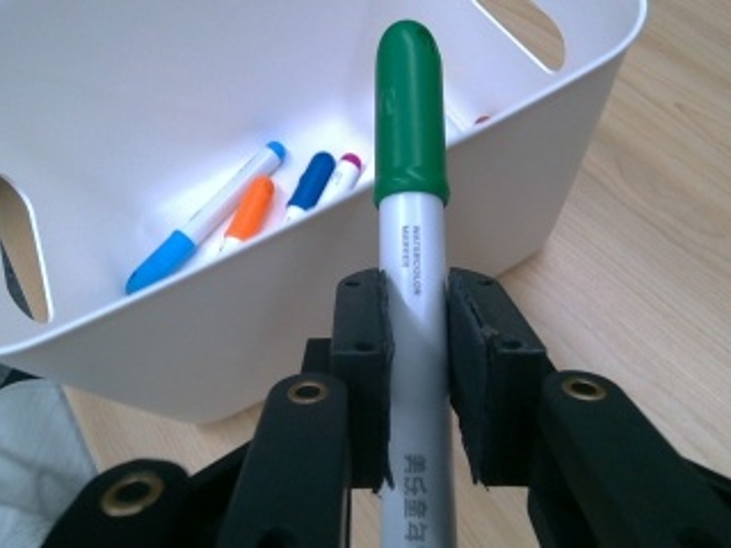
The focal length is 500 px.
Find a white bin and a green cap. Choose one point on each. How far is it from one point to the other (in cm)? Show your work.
White bin: pixel (103, 99), depth ~ 27.1 cm
Green cap: pixel (410, 140), depth ~ 11.9 cm
Gap in the image plane ~ 16.9 cm
Depth gap = 27.1 - 11.9 = 15.2 cm
Distance = sqrt(gap in the image plane**2 + depth gap**2) = sqrt(16.9**2 + 15.2**2) = 22.7 cm
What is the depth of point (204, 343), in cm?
17.7
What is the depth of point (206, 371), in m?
0.20
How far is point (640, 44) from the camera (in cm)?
35.2
